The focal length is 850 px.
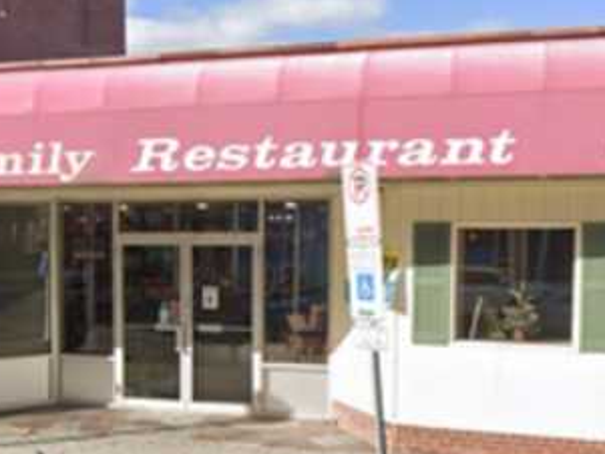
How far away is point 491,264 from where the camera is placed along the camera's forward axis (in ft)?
27.4

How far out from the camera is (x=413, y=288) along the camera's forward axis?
8.42 meters

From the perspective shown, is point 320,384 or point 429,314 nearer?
point 429,314

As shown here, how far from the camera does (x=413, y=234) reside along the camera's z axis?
332 inches

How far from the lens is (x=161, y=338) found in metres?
10.7

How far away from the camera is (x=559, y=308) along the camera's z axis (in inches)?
322

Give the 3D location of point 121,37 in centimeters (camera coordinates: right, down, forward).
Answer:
(-503, -520, 2413)

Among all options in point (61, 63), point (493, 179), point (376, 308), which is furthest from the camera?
point (61, 63)

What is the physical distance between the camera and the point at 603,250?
7.95 m

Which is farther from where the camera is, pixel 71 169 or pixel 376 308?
pixel 71 169

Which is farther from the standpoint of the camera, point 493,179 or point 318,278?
point 318,278

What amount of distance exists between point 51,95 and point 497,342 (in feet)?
16.6

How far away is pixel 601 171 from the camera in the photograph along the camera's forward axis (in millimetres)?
7298

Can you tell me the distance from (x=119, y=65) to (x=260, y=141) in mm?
1826

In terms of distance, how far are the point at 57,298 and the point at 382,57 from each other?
5.46 meters

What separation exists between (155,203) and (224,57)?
2663 millimetres

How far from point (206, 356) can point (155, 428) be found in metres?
1.25

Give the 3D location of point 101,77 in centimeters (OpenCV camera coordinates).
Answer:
(-202, -148, 868)

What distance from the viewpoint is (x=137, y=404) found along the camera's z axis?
35.1 ft

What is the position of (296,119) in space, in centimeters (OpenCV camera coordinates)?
(-6, -97, 798)

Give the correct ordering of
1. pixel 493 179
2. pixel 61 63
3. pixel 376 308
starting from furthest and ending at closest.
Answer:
pixel 61 63 > pixel 493 179 > pixel 376 308

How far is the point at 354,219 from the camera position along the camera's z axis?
476 cm

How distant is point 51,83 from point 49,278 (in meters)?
3.08
